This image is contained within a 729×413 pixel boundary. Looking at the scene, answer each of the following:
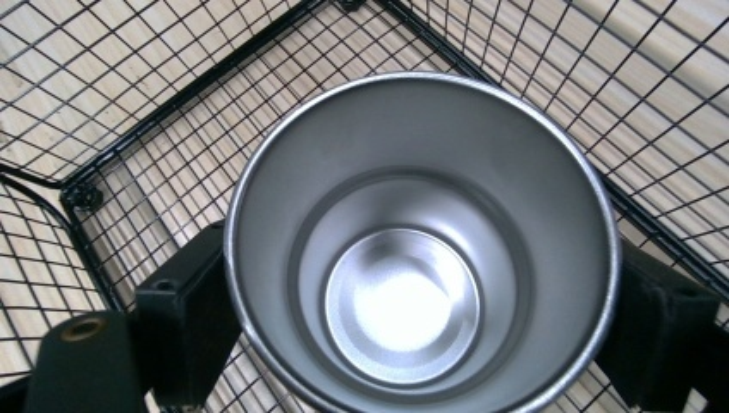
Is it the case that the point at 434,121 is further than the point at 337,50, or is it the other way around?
the point at 337,50

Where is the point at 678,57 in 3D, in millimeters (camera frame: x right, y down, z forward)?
(152, -72, 180)

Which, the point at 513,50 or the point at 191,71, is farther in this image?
the point at 191,71

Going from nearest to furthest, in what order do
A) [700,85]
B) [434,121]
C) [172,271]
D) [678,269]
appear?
[172,271]
[434,121]
[678,269]
[700,85]

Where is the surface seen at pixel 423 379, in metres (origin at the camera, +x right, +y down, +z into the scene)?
(0.015, 0.044, 0.095)

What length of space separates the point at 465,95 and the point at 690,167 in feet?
0.492

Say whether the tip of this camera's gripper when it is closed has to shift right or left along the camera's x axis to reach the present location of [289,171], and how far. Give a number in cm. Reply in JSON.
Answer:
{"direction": "left", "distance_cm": 2.5}

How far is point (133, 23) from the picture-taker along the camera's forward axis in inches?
9.07

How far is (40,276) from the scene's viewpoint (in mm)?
188

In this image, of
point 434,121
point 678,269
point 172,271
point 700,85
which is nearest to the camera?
point 172,271

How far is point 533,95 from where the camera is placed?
18.3 centimetres

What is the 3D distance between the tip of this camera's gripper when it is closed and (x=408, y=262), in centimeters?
1.2

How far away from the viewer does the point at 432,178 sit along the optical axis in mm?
97

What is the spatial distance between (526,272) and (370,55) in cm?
15.4

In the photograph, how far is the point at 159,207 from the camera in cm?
19.0

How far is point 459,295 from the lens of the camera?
0.102 m

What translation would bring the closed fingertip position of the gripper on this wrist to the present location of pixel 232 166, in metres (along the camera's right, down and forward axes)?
(-0.076, -0.027, 0.079)

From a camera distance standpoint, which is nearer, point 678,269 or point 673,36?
point 678,269

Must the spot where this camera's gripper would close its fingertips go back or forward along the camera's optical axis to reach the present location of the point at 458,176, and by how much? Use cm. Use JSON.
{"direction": "back", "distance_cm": 1.9}

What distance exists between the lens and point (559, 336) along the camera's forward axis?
69 millimetres

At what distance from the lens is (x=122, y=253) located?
0.185m

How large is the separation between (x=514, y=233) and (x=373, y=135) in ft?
0.135

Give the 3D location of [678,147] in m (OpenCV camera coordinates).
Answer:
(0.142, -0.027, 0.167)

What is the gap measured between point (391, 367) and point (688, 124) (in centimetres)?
17.8

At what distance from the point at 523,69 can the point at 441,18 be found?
0.059m

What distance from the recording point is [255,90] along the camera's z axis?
7.99 inches

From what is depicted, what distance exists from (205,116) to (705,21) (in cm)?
26.0
